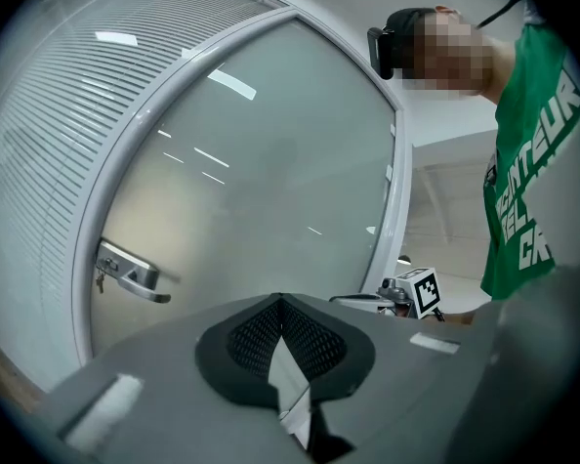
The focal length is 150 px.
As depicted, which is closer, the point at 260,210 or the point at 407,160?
the point at 260,210

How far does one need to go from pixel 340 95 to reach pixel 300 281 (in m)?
0.769

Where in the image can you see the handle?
(130, 274)

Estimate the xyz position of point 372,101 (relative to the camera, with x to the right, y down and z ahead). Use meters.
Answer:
(0.473, -0.716, 0.589)

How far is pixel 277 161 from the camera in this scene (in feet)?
1.259

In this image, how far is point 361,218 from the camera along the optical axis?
560 mm

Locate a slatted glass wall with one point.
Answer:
[47,151]

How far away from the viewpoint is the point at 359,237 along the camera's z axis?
0.564m

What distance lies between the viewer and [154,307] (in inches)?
10.49

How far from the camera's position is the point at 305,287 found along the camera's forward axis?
18.21 inches

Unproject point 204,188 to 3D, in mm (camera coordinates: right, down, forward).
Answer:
(-201, -103, 307)

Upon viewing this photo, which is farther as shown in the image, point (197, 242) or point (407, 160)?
point (407, 160)

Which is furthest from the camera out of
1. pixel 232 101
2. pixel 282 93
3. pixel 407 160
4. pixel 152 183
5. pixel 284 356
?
pixel 407 160

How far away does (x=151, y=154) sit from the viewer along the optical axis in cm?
23.5

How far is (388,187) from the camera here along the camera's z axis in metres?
0.644

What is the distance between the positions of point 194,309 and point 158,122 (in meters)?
0.483

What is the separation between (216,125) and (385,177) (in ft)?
2.424

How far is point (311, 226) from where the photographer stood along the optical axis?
1.488 ft

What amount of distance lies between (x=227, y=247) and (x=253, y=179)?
18.7 centimetres
